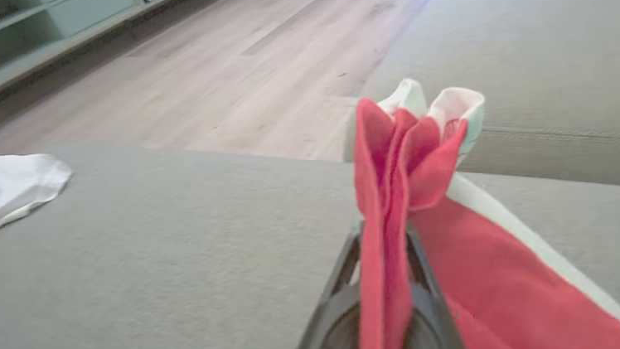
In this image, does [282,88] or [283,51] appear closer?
[282,88]

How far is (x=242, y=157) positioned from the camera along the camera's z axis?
437mm

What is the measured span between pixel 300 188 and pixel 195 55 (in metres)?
1.800

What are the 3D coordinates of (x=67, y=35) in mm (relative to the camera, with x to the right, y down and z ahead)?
(-1068, -617, 2020)

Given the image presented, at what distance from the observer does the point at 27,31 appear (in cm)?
208.9

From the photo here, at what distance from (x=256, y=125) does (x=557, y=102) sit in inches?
39.67

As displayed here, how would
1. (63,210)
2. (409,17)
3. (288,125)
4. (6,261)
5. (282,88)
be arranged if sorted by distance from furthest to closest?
(409,17) → (282,88) → (288,125) → (63,210) → (6,261)

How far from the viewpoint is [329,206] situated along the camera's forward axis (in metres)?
0.320

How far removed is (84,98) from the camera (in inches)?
75.24

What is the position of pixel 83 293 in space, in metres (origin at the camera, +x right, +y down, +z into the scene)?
(-0.159, 0.085, 0.311)

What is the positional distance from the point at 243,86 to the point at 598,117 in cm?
133.9

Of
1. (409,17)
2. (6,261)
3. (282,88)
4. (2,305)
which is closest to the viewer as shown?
(2,305)

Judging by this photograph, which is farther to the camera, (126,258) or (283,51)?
(283,51)

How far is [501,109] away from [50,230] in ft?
1.483

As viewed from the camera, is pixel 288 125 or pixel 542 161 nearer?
pixel 542 161

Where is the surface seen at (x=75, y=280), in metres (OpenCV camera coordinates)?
(-0.173, 0.079, 0.327)

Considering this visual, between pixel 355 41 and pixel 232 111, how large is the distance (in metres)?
0.592

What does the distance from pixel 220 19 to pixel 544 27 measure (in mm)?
2151

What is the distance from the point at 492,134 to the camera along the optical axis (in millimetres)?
413

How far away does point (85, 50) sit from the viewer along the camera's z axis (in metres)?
2.507

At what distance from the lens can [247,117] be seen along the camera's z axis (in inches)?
53.72

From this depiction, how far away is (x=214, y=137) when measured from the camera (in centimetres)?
131.2

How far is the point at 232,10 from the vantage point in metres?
2.478
